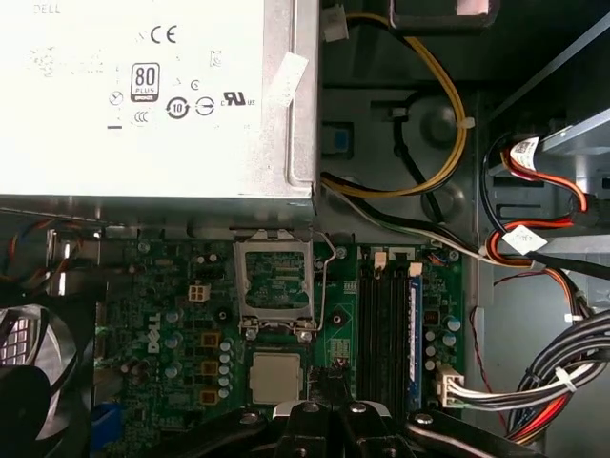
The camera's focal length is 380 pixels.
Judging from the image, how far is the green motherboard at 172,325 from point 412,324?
15.4 cm

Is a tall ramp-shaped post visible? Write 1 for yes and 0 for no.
0

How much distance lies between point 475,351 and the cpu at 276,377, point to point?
13.1 cm

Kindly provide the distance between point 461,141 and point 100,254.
21.5 cm

